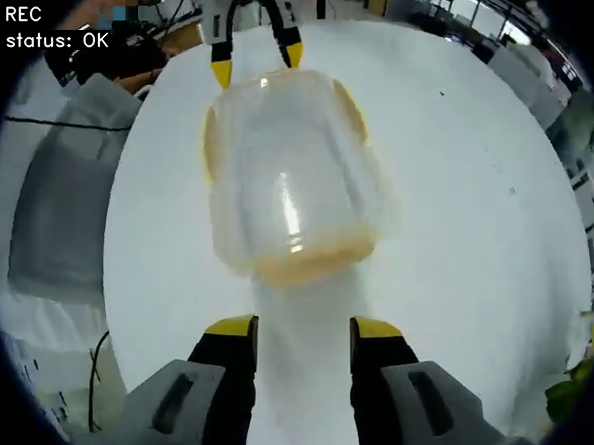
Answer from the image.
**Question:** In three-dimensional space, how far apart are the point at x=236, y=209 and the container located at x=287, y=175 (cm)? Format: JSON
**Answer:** {"result_cm": 6.0}

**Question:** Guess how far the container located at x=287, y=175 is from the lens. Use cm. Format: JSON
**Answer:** {"result_cm": 20.3}

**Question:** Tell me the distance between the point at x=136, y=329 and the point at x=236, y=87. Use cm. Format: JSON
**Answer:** {"result_cm": 36.7}

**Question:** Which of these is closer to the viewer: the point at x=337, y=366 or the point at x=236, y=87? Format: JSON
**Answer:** {"result": "point at x=337, y=366"}

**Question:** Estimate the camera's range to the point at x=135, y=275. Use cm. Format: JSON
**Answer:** {"result_cm": 18.0}

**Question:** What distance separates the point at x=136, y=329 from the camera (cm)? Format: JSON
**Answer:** {"result_cm": 15.8}

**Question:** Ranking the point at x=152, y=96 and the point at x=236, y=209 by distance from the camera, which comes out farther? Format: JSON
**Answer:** {"result": "point at x=152, y=96"}

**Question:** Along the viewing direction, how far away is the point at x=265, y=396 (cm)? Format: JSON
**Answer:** {"result_cm": 13.3}

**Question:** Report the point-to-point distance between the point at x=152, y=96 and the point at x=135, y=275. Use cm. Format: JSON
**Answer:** {"result_cm": 40.2}

